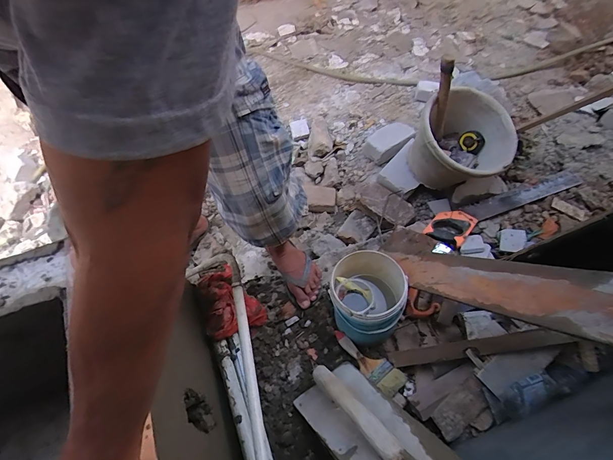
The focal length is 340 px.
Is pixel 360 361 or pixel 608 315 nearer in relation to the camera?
pixel 608 315

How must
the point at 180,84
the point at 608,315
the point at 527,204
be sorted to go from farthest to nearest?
the point at 527,204, the point at 608,315, the point at 180,84

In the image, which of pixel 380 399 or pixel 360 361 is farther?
pixel 360 361

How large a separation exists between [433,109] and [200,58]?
94.3 centimetres

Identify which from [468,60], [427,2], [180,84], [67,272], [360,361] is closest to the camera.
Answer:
[180,84]

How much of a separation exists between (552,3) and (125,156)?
180.9 centimetres

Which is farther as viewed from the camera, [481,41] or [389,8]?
[389,8]

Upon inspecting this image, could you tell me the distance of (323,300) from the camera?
3.205ft

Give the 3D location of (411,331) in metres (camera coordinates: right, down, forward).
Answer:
(0.285, 0.274, 0.911)

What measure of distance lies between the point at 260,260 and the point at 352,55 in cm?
103.5

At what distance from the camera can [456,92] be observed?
1.067 meters

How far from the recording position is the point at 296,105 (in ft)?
4.655

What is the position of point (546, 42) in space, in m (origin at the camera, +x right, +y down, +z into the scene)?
(0.897, -0.699, 1.259)

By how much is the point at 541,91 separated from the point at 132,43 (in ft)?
5.354

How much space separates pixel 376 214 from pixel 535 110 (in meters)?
0.770

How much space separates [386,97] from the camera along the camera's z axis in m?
1.367

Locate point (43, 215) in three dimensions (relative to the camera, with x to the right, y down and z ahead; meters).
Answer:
(-1.079, -0.059, 1.385)

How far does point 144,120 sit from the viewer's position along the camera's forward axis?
164mm

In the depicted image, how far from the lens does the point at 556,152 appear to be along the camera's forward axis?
4.163ft

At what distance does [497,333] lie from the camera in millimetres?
782

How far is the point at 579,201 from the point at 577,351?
49.8 cm

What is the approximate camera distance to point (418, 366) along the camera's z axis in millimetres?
840

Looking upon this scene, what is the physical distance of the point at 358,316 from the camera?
746 mm
